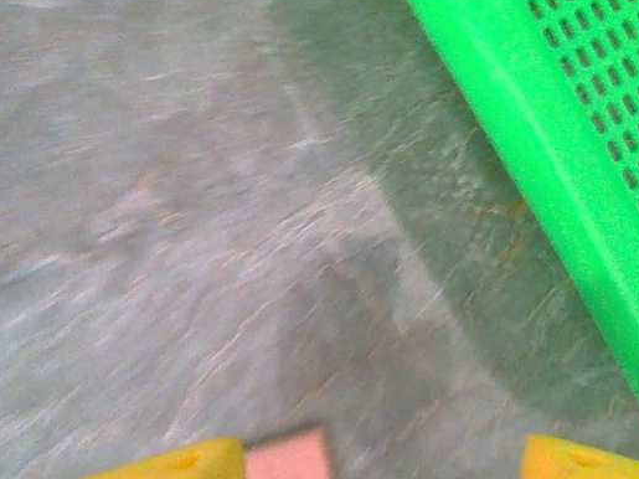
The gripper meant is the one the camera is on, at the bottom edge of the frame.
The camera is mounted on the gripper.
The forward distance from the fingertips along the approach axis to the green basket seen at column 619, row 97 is 11.8 centimetres.
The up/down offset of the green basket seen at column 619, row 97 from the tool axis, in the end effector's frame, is 5.4 centimetres up.
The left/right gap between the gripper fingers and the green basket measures 8.7 centimetres right.
